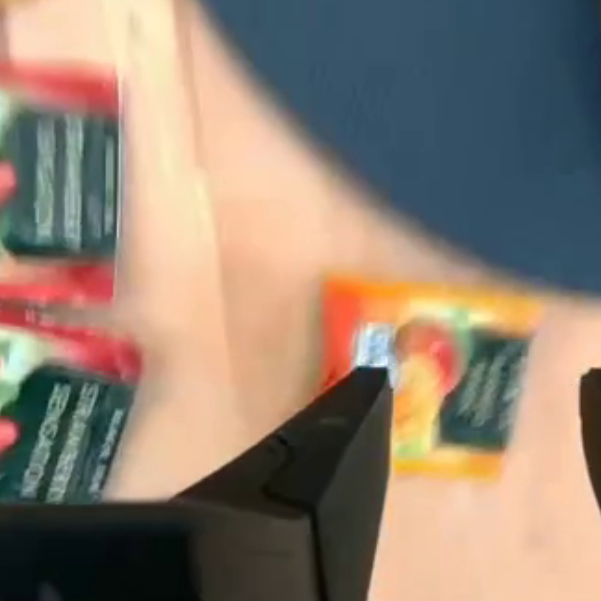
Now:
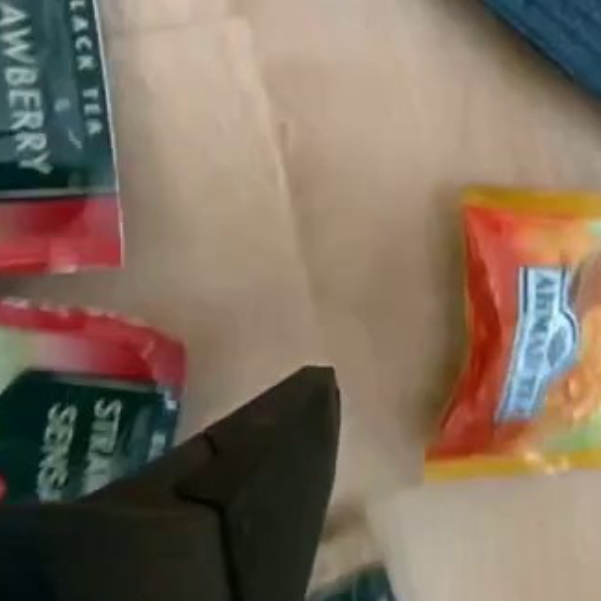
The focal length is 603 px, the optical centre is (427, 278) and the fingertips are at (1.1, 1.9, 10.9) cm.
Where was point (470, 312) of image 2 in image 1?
[325, 351]
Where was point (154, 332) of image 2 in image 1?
[126, 346]
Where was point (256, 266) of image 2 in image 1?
[193, 313]
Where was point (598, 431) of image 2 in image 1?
[419, 447]
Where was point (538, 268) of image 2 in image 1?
[374, 322]
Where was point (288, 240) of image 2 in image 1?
[216, 300]
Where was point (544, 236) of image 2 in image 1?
[382, 303]
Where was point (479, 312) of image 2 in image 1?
[331, 350]
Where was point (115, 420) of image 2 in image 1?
[93, 397]
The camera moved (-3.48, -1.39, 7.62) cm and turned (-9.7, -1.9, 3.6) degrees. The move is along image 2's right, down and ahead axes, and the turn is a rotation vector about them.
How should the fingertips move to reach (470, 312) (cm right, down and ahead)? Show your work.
Same point in image 1: (325, 351)
Lens distortion: small
Without the rotation = (325, 351) rotated by (9.7, 1.9, -3.6) degrees = (348, 254)
Parallax in x = 348 - 470 = -122 px
Pixels from centre = 348 - 427 = -79 px
Depth = (focal length * move right - pixels from centre * move ahead) / parallax = (603 * (-3.48) - (-79) * 7.62) / (-122) = (-2098.44 - (-601.98)) / (-122) = -1496.46 / (-122) = 12.3 cm
Right of the camera = (x - centre x) * depth / focal length = (470 - 427) * 12.3 / 603 = 0.9 cm
Down from the camera = (y - centre y) * depth / focal length = (312 - 278) * 12.3 / 603 = 0.7 cm
Offset = (right, down, depth) - fingertips = (0.9, 0.7, 12.3) - (1.1, 1.9, 10.9) = (-0.2, -1.2, 1.4) cm
Between the fingers? no
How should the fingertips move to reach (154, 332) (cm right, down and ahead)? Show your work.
Same point in image 1: (126, 346)
Lens distortion: small
Without the rotation = (126, 346) rotated by (9.7, 1.9, -3.6) degrees = (154, 261)
Parallax in y = 261 - 332 = -71 px
Pixels from centre = 261 - 278 = -17 px
Depth = (focal length * move down - pixels from centre * move ahead) / parallax = (603 * (-1.39) - (-17) * 7.62) / (-71) = (-838.17 - (-129.54)) / (-71) = -708.63 / (-71) = 10.0 cm
Right of the camera = (x - centre x) * depth / focal length = (154 - 427) * 10.0 / 603 = -4.5 cm
Down from the camera = (y - centre y) * depth / focal length = (332 - 278) * 10.0 / 603 = 0.9 cm
Offset = (right, down, depth) - fingertips = (-4.5, 0.9, 10.0) - (1.1, 1.9, 10.9) = (-5.6, -1.0, -0.9) cm
Between the fingers? no
